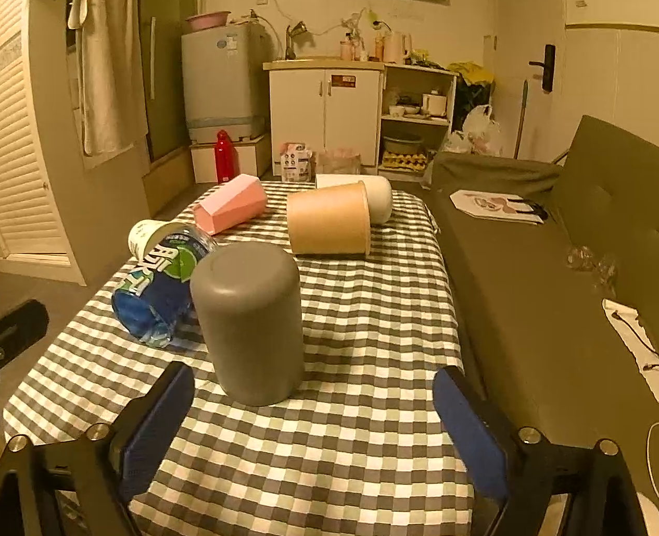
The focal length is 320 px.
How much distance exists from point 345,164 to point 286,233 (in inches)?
58.38

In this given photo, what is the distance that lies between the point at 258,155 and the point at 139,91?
3.031 feet

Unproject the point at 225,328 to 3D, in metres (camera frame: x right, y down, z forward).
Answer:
(-0.059, 0.034, 0.174)

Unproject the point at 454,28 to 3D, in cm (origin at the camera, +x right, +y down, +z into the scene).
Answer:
(93.9, -175.7, 173.8)

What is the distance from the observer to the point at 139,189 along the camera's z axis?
1.454m

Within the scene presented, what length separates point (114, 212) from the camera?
4.149 ft

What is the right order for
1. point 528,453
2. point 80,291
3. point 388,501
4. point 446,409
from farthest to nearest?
point 80,291, point 388,501, point 446,409, point 528,453

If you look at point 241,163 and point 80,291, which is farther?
point 241,163

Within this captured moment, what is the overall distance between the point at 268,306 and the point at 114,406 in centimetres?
16.4

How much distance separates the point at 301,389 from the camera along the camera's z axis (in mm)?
228

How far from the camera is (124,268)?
35.3 cm

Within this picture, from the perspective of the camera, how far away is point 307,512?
0.490ft

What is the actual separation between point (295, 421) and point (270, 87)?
2.071 meters

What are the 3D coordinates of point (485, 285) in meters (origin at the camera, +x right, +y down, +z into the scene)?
(0.363, 0.039, 0.683)

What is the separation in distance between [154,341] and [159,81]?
191.2cm

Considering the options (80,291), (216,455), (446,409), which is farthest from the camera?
(80,291)

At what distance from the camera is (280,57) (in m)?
1.996

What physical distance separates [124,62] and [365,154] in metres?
1.547

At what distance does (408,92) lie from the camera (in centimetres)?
194.9

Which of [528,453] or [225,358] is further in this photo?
[225,358]

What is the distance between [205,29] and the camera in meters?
1.495

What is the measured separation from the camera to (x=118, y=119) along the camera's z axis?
3.586 ft

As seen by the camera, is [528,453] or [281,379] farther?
[281,379]
